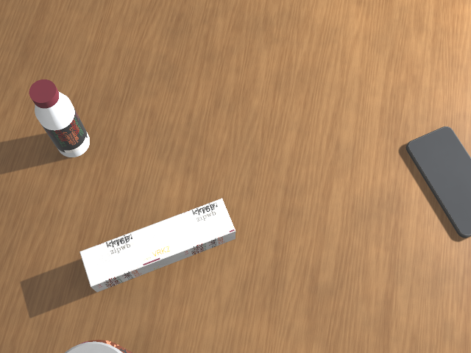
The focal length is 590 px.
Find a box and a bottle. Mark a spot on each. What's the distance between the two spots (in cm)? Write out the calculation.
Box: pixel (157, 245), depth ≈ 70.1 cm
Bottle: pixel (59, 118), depth ≈ 68.7 cm
Offset in the image plane ≈ 18.6 cm
Depth offset = 70.1 - 68.7 = 1.4 cm
Straight-line distance = √(offset in the image plane² + depth offset²) = √(18.6² + 1.4²) = 18.7 cm
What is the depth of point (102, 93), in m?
0.815
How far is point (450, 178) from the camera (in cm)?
76.4
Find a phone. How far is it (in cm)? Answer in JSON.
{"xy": [446, 174], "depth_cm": 76.6}
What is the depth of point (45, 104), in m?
0.659
